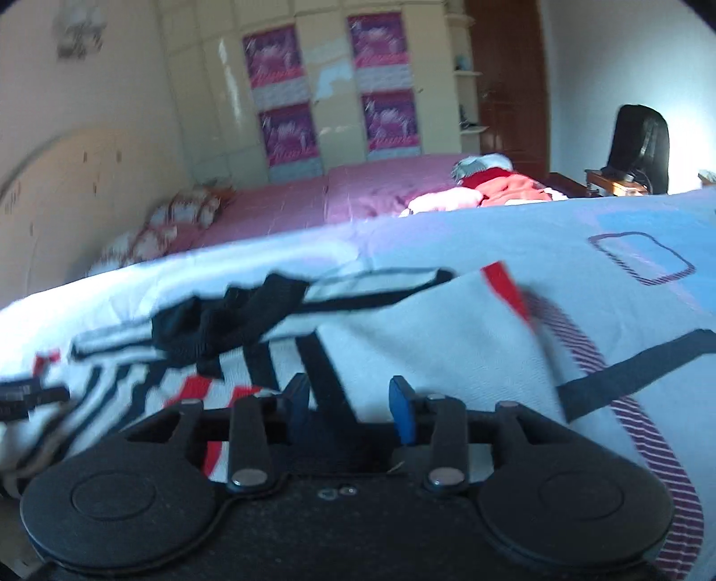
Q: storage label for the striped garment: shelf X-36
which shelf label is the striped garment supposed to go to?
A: shelf X-36
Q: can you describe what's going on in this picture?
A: a black gripper is reaching over a bed with a pale, patterned cover, where a white garment with black and red stripes is lying. behind it there's another bed with pink bedding and a pile of clothes, in front of cream cabinets with pink posters on them. a brown door and a black chair are on the right side of the room.
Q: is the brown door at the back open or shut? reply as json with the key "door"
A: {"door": "shut"}
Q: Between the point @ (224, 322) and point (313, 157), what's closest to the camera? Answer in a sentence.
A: The point @ (224, 322) and point (313, 157) differ in depth, and the closer of them is the point @ (224, 322).
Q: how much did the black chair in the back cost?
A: i can't tell its price from the photo.
